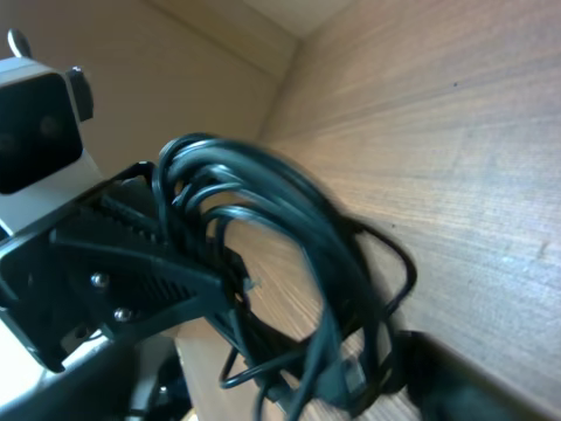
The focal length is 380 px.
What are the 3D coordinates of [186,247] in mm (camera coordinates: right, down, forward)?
(-35, 14, 142)

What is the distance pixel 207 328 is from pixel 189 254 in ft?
2.139

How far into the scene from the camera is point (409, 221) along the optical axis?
37.1 centimetres

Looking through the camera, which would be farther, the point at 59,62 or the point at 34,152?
the point at 59,62

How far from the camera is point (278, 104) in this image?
0.869 m

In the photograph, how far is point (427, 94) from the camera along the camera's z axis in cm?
42.0

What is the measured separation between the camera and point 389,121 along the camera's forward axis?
464 millimetres

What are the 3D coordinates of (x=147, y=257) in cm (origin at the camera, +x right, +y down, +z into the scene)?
(-5.0, 1.8, 14.3)

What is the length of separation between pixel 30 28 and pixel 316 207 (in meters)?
0.908

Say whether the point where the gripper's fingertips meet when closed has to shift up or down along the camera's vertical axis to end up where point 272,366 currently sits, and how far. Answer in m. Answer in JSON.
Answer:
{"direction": "down", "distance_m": 0.023}

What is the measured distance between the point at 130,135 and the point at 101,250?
2.464 ft

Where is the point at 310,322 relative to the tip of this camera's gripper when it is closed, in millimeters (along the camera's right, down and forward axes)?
(37, 99, 359)

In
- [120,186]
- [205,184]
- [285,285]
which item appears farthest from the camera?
[285,285]

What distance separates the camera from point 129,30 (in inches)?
31.36

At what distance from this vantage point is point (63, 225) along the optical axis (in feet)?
0.508

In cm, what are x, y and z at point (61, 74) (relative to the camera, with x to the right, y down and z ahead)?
(-8.7, -5.4, 14.9)

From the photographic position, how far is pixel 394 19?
1.795 ft

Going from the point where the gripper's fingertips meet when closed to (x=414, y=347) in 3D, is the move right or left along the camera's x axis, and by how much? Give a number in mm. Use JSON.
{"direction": "right", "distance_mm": 32}

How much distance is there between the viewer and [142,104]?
32.52 inches

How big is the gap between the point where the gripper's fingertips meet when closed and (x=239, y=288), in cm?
5.1

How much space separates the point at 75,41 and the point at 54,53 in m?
0.048

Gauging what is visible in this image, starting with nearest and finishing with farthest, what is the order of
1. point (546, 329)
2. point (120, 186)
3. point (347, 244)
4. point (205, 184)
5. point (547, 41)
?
point (347, 244), point (205, 184), point (120, 186), point (546, 329), point (547, 41)

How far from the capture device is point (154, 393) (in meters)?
2.117

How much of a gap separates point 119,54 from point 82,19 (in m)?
0.095

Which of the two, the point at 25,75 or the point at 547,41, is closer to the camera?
the point at 25,75

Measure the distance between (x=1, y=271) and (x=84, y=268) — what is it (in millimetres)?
28
